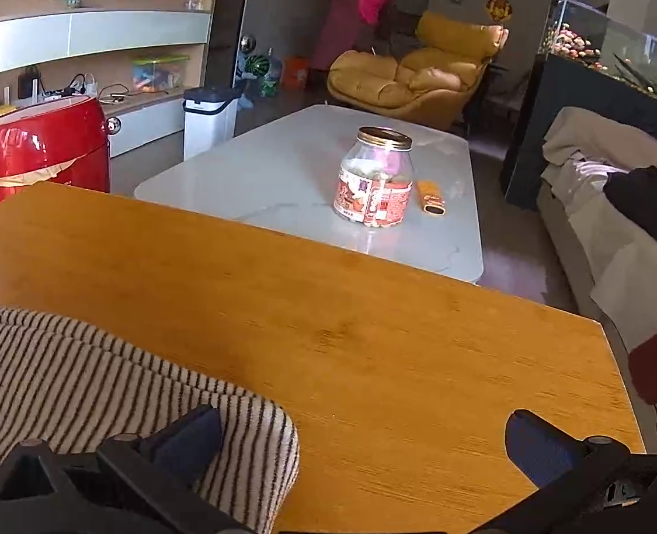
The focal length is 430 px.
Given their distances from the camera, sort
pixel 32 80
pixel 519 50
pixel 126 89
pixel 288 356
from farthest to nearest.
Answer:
pixel 519 50 > pixel 126 89 > pixel 32 80 > pixel 288 356

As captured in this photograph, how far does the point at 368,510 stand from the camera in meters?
0.163

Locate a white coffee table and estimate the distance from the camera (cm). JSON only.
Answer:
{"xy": [311, 176], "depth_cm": 85.5}

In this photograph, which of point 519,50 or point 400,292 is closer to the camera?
point 400,292

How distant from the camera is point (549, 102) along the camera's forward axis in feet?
6.375

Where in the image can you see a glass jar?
(374, 176)

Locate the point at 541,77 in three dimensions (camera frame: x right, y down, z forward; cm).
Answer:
(107.0, -101.2, 191.2)

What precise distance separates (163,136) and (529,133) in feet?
6.612

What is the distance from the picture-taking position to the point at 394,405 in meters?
0.220

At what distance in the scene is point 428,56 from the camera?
8.053 feet

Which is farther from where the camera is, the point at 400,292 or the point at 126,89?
the point at 126,89

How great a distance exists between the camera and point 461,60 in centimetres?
231.9

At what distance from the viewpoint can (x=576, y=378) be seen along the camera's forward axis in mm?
256

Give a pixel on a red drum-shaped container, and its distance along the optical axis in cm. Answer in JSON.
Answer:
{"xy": [42, 153], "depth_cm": 56.5}

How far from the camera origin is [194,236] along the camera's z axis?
1.123 ft

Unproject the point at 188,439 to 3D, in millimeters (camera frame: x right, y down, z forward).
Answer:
(-39, 46, 107)

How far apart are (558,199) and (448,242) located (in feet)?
4.380

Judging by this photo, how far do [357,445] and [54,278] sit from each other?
237 millimetres

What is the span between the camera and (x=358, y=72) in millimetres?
2277

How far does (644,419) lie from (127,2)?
2.622 meters
